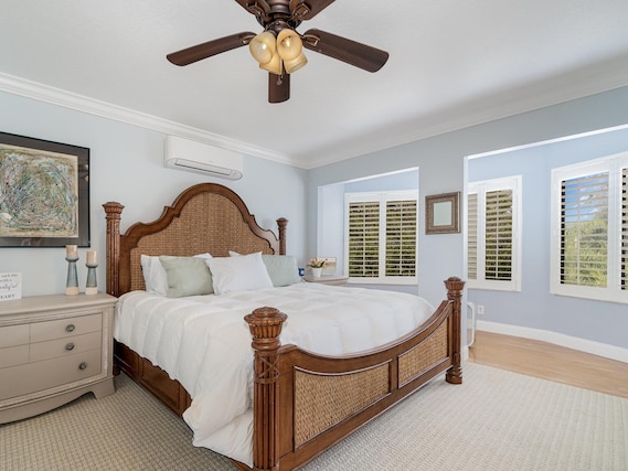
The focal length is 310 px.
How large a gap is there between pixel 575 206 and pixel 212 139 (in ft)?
14.2

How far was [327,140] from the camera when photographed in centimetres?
395

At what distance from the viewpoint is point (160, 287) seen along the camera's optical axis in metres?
2.67

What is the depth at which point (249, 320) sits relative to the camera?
131 cm

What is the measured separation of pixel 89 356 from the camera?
7.46ft

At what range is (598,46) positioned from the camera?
2178mm

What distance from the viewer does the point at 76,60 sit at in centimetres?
214

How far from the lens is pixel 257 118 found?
10.5 feet

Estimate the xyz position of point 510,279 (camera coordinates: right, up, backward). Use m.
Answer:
(2.61, -0.59, -4.33)

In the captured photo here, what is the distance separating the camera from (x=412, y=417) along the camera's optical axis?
218cm

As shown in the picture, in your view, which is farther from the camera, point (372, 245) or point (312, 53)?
point (372, 245)

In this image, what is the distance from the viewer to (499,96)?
9.38 ft

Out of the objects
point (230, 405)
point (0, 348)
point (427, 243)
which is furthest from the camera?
point (427, 243)

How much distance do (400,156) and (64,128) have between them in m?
3.42

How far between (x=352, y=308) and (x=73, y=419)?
2.02m

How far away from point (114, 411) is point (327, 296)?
5.72 ft

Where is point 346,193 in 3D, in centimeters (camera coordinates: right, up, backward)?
(53, 71, -534)

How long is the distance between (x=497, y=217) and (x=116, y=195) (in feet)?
15.3

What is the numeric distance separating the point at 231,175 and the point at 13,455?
115 inches

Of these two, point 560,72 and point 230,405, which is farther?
point 560,72

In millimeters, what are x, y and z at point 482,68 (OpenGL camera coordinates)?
(1251, 1242, -2406)

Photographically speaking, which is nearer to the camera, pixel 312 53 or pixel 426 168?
pixel 312 53

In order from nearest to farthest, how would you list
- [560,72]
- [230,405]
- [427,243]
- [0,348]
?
1. [230,405]
2. [0,348]
3. [560,72]
4. [427,243]
